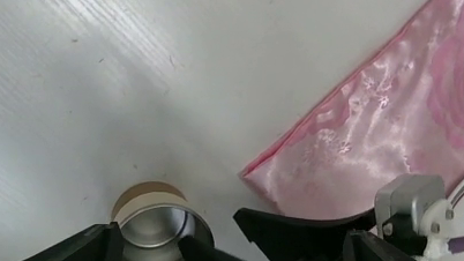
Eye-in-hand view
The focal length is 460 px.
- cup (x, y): <152, 245>
